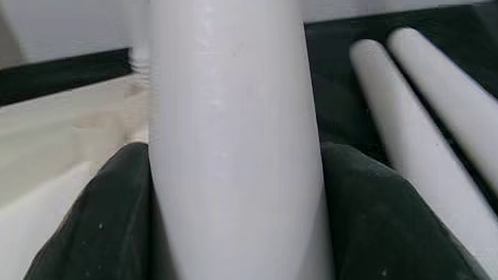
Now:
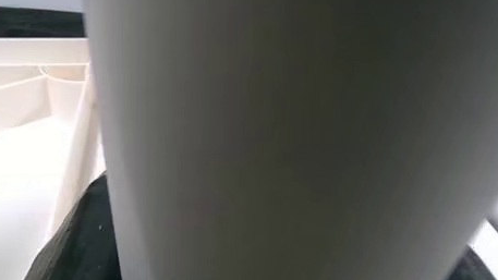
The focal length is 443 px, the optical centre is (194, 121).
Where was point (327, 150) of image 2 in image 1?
out of view
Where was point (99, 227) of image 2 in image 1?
on the gripper
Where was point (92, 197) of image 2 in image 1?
on the gripper
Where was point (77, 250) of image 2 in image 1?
on the gripper
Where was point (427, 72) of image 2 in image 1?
out of view
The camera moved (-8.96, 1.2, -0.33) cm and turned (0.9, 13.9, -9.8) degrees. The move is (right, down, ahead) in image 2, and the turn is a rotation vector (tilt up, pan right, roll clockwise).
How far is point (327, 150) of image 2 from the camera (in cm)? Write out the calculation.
Same point in image 1: out of view, so can't triangulate
Depth by eye ~ 4.9 cm
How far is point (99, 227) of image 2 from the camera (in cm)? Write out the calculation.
Same point in image 1: it moves with the camera, so can't triangulate
Depth by eye ~ 6.5 cm
